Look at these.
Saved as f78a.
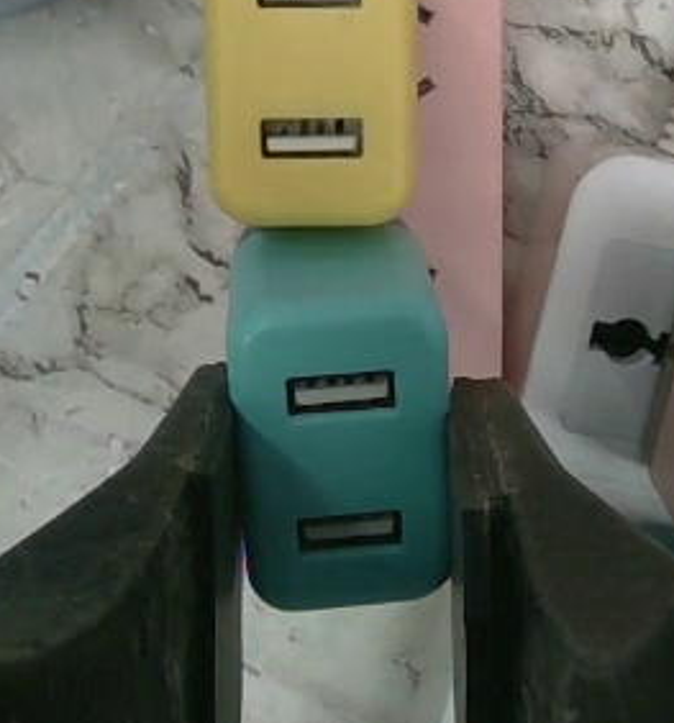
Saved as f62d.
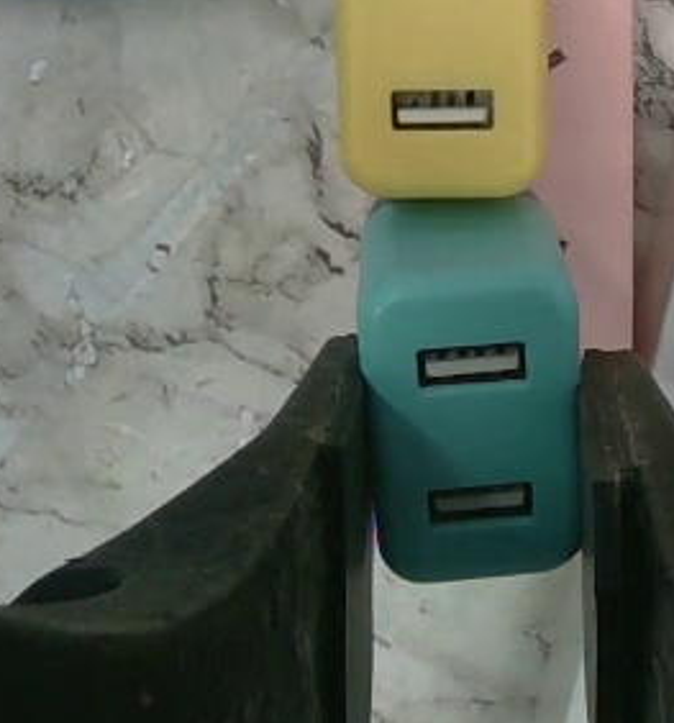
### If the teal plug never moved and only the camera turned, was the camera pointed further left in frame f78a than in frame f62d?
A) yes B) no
B) no

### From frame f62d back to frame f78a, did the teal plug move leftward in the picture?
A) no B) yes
B) yes

